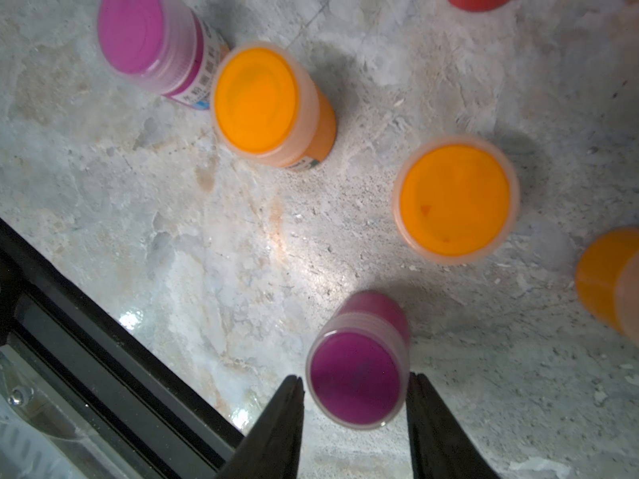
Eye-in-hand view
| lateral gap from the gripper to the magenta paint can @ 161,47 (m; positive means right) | -0.06 |
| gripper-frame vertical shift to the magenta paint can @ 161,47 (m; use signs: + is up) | 0.10 |
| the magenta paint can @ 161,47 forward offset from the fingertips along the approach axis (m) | 0.04 |
